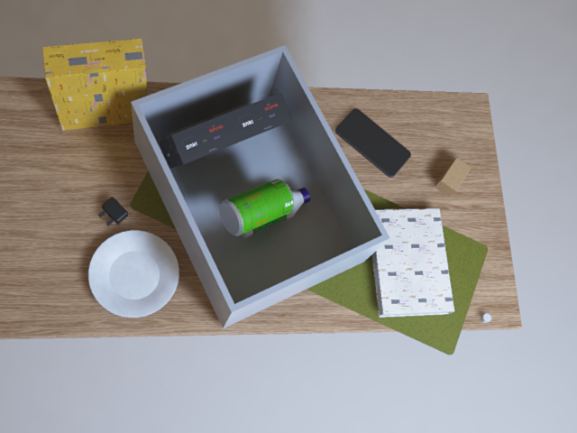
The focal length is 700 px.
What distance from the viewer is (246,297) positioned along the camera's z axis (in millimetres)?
1298

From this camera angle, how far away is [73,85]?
1184mm

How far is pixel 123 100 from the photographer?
127.2 centimetres

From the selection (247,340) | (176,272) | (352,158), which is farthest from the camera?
(247,340)

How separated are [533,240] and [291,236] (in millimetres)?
1429

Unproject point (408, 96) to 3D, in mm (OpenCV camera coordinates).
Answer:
(254, -254, 1491)

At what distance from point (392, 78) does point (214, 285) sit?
5.369 ft

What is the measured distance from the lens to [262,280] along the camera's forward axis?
1.312 m

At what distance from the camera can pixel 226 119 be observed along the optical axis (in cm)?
122.4

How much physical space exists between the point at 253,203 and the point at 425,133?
18.08 inches

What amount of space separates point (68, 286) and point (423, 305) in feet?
2.144

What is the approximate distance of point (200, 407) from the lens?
2.133 m

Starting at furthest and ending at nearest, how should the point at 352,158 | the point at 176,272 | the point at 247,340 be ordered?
the point at 247,340
the point at 352,158
the point at 176,272

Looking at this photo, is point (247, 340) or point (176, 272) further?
point (247, 340)

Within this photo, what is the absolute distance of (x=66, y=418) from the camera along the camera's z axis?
2.058m

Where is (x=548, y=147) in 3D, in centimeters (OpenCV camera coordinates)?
(95.9, -25.4, 261.9)

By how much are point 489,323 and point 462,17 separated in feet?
5.575

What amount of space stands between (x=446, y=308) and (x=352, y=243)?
0.703ft

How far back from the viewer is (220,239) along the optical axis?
4.340ft

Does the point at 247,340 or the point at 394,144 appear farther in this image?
the point at 247,340

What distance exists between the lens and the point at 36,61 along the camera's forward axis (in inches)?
93.73

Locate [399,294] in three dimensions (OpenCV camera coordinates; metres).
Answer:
(0.208, 0.146, 1.322)

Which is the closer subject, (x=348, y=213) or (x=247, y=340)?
(x=348, y=213)
